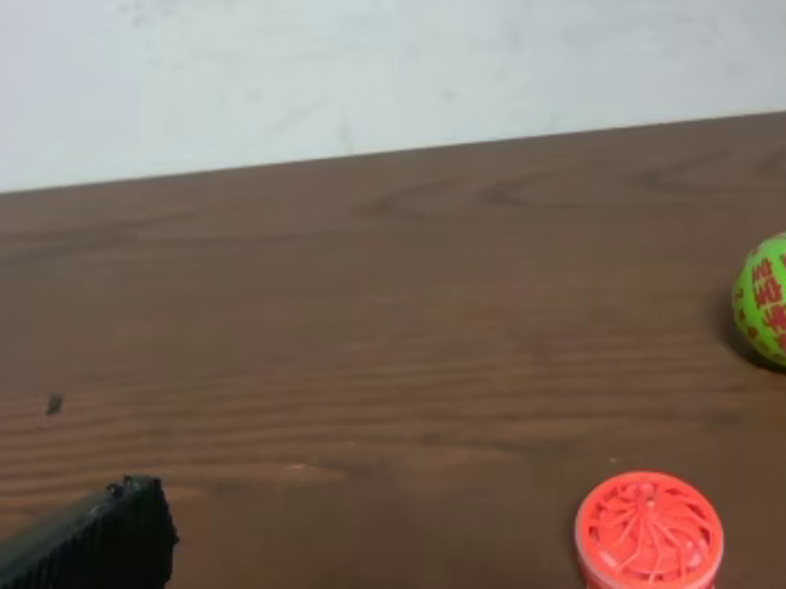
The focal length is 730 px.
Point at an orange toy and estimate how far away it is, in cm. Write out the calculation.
Position in the image: (648, 525)
Opposite edges: (578, 548), (722, 548)
Apparent size = 722 - 578 = 144 px
Actual size ≈ 5.0 cm
Depth = focal length × actual size / apparent size = 730 × 5.0 / 144 = 25.3 cm
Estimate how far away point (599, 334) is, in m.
0.390
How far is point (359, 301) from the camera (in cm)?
43.0
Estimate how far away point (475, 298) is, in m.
0.425
